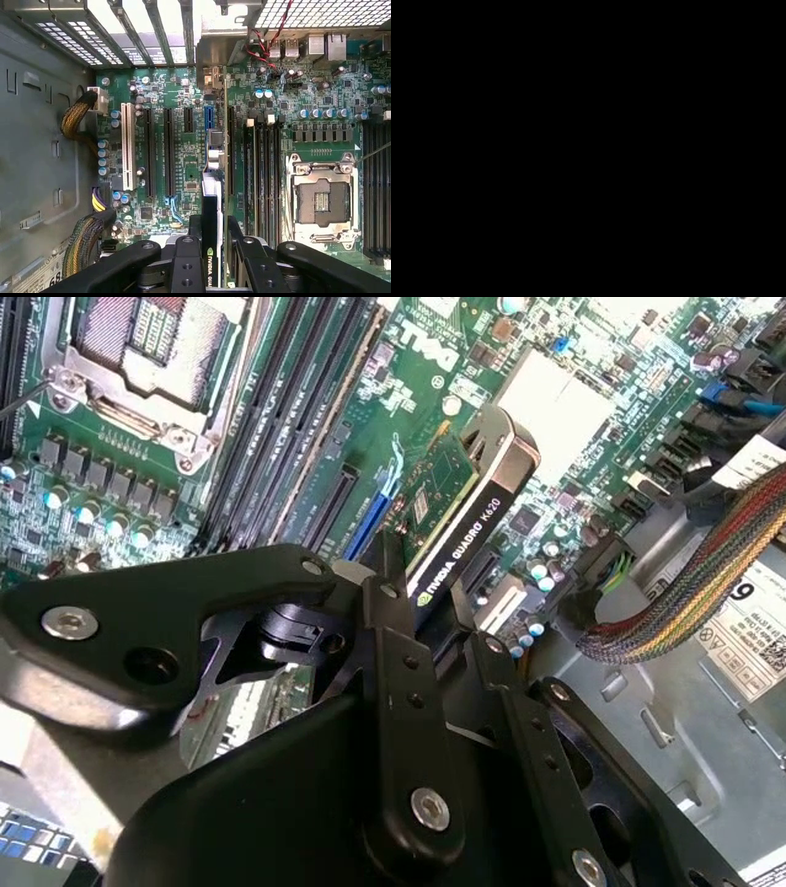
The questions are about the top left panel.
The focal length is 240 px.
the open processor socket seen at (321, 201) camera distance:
24.6 cm.
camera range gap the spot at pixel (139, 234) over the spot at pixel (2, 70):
10.8 cm.
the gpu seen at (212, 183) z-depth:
15.0 cm.
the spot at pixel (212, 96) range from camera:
23.2 cm.
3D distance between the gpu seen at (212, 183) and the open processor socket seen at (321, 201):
15.7 cm.
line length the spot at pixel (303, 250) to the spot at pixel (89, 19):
17.5 cm.
